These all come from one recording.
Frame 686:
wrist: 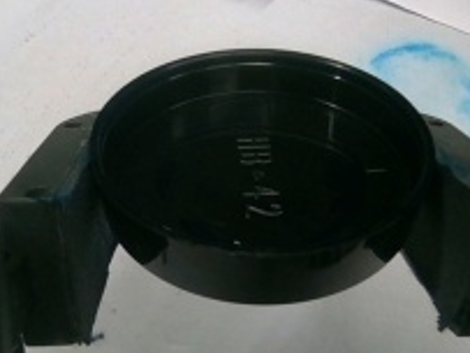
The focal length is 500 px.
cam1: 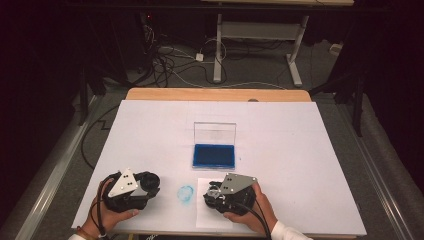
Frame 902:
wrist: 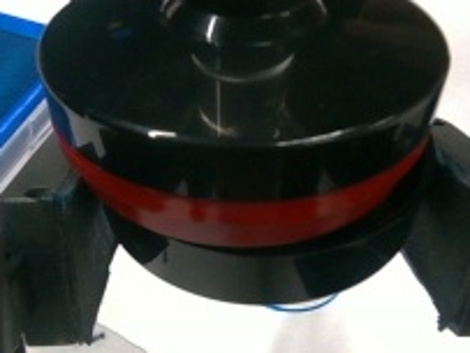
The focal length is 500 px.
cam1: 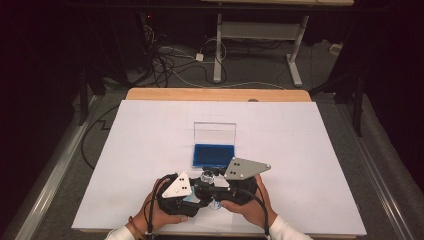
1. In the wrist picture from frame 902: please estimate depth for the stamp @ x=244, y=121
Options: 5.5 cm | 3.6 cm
5.5 cm
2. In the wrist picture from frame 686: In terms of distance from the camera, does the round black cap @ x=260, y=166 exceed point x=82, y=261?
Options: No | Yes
Yes
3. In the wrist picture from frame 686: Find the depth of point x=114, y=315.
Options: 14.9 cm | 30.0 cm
14.9 cm
